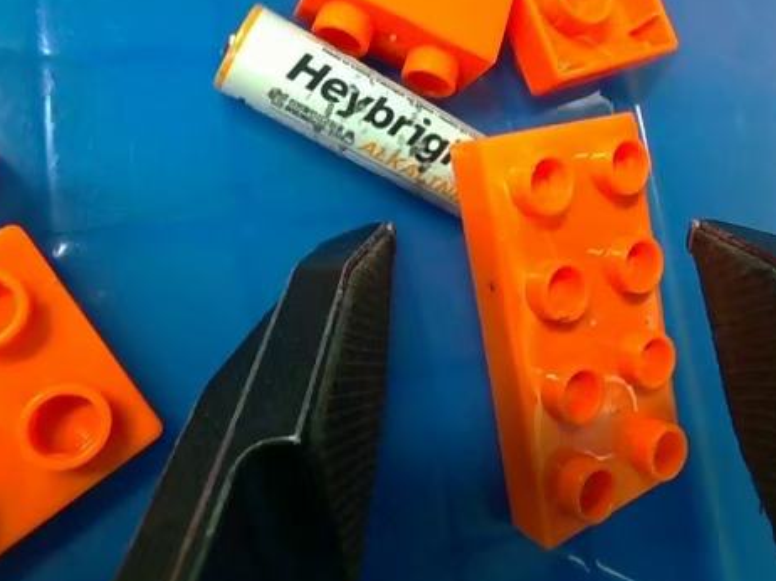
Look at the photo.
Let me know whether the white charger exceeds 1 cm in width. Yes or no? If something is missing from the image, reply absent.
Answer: absent
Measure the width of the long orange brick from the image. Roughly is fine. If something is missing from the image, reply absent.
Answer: 3 cm.
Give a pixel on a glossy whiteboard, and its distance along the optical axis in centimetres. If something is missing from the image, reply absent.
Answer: absent
